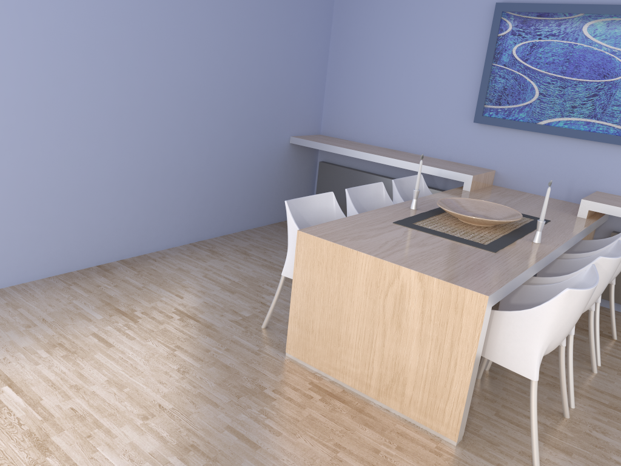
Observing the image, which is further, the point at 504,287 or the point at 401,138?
the point at 401,138

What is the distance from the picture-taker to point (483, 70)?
14.1 ft

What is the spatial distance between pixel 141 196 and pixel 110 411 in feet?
6.45

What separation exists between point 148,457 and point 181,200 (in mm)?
2479

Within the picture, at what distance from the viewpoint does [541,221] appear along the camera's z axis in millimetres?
2880

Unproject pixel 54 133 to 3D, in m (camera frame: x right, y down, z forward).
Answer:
(-1.59, -0.62, 3.35)

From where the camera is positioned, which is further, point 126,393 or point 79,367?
point 79,367

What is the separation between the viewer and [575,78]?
3834 mm

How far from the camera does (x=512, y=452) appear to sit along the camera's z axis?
2349 millimetres

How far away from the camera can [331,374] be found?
2739mm

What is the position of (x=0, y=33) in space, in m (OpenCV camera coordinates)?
(-1.71, -1.10, 2.97)

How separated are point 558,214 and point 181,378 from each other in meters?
2.65

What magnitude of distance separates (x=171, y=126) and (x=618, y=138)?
3187 millimetres

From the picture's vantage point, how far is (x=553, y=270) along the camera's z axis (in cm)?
312

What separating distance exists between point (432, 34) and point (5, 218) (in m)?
3.51

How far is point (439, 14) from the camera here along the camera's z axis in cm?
444

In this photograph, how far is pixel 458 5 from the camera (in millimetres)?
4332

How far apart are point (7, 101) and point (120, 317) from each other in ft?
4.60

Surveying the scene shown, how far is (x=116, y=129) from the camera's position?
3.67 metres

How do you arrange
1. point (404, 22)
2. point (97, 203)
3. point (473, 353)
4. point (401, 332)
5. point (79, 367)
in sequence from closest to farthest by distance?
point (473, 353) < point (401, 332) < point (79, 367) < point (97, 203) < point (404, 22)

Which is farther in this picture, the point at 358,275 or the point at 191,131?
the point at 191,131

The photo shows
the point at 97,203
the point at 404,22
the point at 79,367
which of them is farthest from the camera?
the point at 404,22

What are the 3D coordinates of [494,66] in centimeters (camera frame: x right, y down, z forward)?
(143, -129, 417)
